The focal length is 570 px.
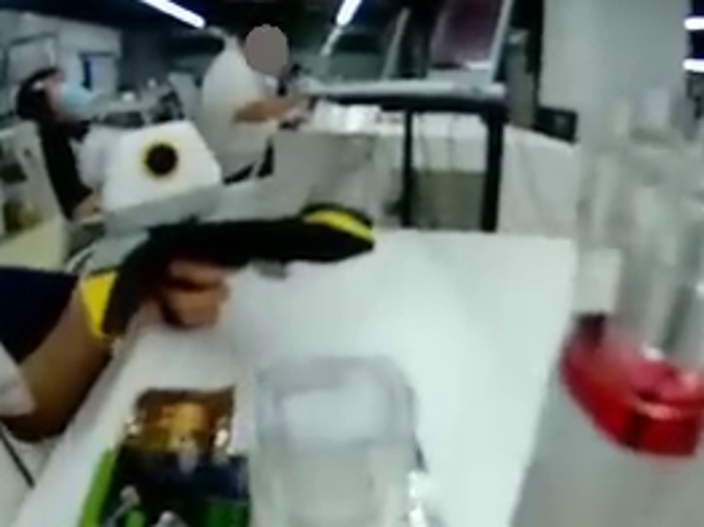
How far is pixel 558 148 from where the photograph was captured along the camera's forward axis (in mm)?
1963

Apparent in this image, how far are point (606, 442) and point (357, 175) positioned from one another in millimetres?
1852

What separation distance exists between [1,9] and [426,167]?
15.550ft

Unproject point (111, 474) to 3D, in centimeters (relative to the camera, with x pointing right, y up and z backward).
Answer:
(-11.5, -9.7, -23.5)

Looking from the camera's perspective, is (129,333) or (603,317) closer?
(603,317)

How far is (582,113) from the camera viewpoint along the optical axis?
4.261 m

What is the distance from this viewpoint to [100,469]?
0.238 m

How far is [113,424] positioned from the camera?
278mm

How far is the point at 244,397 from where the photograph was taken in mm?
312

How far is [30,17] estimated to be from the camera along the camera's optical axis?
174.55 inches

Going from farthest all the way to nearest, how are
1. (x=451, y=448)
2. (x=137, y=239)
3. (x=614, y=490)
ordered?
(x=137, y=239)
(x=451, y=448)
(x=614, y=490)

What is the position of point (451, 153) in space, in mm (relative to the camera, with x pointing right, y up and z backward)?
(324, 368, -1815)

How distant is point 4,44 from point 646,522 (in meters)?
5.785

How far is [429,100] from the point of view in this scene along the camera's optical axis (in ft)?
2.506

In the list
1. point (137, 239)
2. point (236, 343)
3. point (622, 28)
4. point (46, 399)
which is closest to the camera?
point (137, 239)

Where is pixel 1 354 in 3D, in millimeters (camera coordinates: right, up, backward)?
(-314, -69, -429)

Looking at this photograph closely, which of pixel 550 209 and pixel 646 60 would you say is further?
pixel 646 60

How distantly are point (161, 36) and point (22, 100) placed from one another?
402.4 cm

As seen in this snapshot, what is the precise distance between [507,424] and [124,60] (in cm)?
577.1

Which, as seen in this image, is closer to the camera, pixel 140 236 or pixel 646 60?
pixel 140 236

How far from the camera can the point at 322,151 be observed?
6.232 feet

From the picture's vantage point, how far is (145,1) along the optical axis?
490.8cm

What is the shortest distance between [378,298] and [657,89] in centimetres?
459.1
